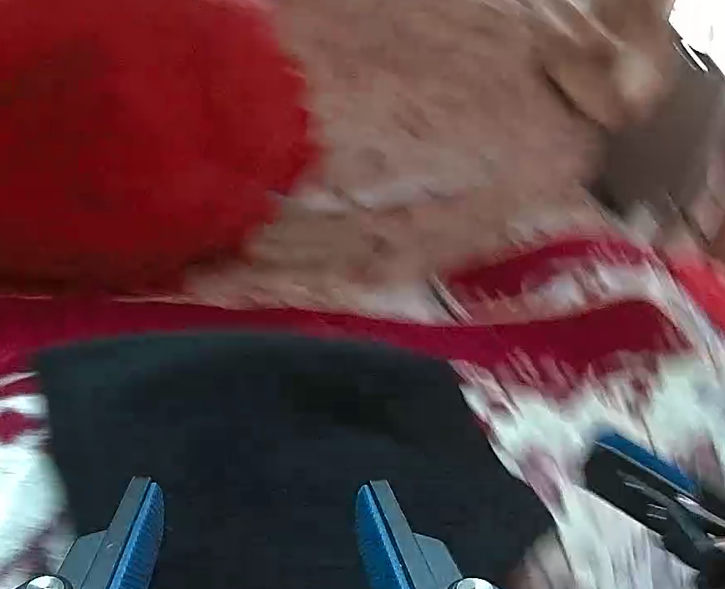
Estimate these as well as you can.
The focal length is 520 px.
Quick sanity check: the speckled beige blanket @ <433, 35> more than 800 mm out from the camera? no
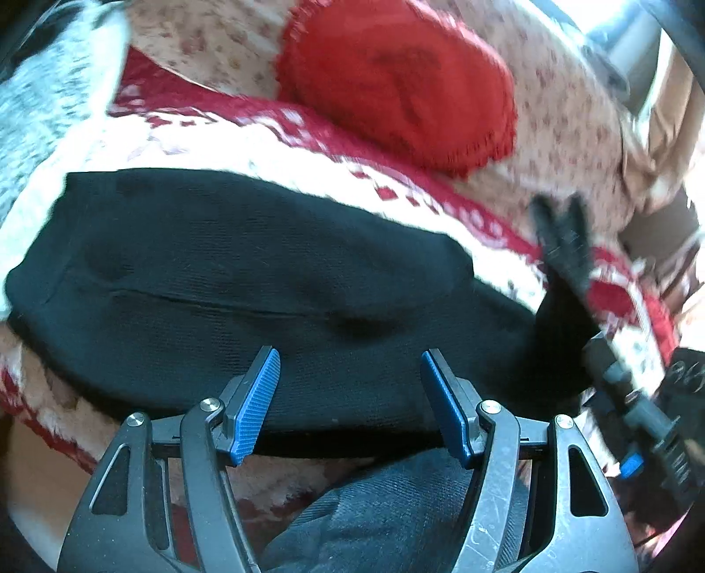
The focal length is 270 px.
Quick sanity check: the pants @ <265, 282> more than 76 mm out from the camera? yes
